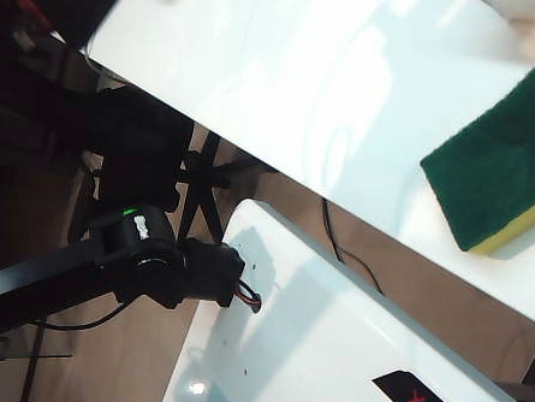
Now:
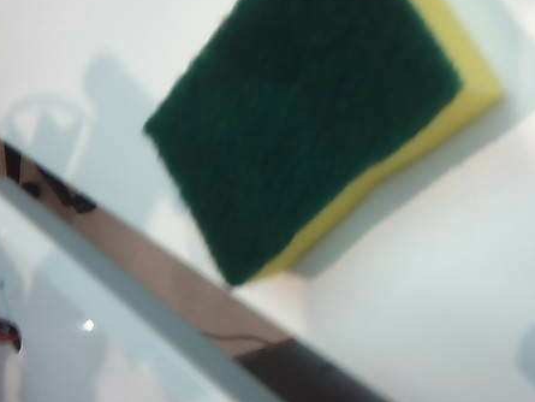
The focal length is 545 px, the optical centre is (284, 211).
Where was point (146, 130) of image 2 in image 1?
[420, 163]
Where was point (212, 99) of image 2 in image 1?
[469, 149]
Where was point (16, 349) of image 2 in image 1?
[254, 311]
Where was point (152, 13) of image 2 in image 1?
[423, 104]
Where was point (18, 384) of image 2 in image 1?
[249, 338]
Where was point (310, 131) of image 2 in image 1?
[529, 168]
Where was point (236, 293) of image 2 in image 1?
[450, 269]
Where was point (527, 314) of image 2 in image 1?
out of view
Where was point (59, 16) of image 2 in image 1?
[352, 100]
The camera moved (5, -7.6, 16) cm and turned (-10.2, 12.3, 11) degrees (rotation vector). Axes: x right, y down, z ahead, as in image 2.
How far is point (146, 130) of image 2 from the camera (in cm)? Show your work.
Match in image 1: (420, 163)
Lens distortion: small
With the camera's turn undone = (420, 163) rotated by (10.2, -12.3, -11) degrees = (282, 51)
Parallax in x = 282 - 146 = 136 px
Pixels from centre = 282 - 284 = -2 px
Depth = (focal length * move right - pixels from centre * move ahead) / parallax = (545 * 5 - (-2) * 16) / 136 = (2725 - (-32)) / 136 = 2757 / 136 = 20.3 cm
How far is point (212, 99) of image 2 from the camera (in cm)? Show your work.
Match in image 1: (469, 149)
Lens distortion: small
With the camera's turn undone = (469, 149) rotated by (10.2, -12.3, -11) degrees = (327, 30)
Parallax in x = 327 - 212 = 115 px
Pixels from centre = 327 - 284 = 43 px
Depth = (focal length * move right - pixels from centre * move ahead) / parallax = (545 * 5 - 43 * 16) / 115 = (2725 - 688) / 115 = 2037 / 115 = 17.7 cm
